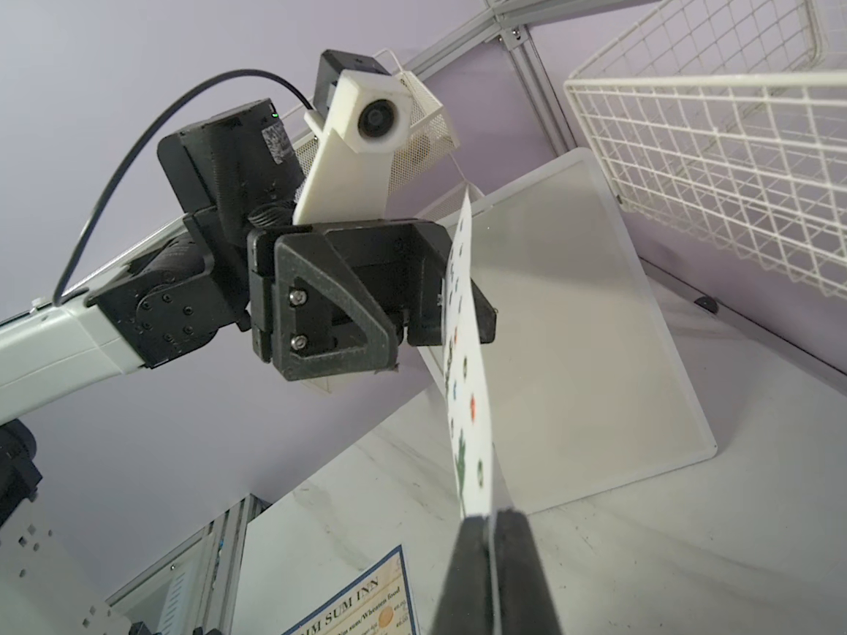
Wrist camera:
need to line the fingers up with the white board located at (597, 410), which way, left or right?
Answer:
right
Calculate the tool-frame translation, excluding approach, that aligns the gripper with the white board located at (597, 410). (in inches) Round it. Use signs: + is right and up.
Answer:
4, -10
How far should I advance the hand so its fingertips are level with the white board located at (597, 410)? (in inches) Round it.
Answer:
12
